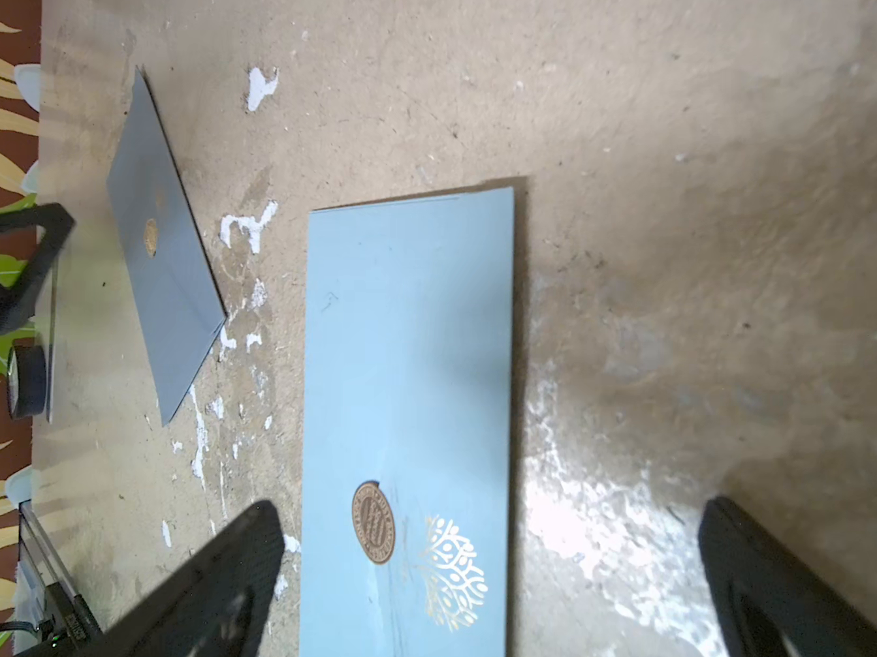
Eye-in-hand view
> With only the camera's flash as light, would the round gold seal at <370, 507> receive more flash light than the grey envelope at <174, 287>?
yes
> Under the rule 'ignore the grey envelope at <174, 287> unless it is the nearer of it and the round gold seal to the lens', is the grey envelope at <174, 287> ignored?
yes
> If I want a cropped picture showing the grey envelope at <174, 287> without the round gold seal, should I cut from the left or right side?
right
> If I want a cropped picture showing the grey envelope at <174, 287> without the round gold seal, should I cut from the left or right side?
right
